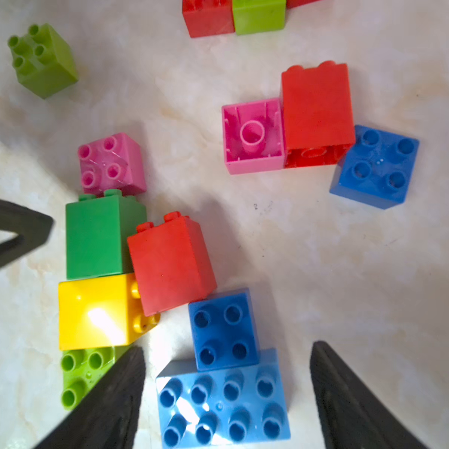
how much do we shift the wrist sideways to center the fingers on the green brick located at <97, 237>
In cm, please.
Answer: left: 7.1 cm
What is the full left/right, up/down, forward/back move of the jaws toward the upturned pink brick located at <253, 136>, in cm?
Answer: right: 1.4 cm, up: 6.1 cm, forward: 8.7 cm
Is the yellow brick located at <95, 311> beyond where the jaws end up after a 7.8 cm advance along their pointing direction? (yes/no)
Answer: no
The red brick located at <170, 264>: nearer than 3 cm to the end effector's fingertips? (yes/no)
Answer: no
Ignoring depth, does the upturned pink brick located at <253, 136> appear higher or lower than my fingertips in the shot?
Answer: higher
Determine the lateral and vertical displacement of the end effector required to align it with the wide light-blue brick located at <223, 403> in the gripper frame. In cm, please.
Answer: left: 0.2 cm, down: 4.8 cm
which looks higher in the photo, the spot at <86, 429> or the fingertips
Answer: the fingertips
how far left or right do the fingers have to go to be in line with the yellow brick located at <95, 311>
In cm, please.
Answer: left: 6.9 cm
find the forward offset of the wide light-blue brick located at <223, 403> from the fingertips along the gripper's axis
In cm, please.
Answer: approx. 1.2 cm
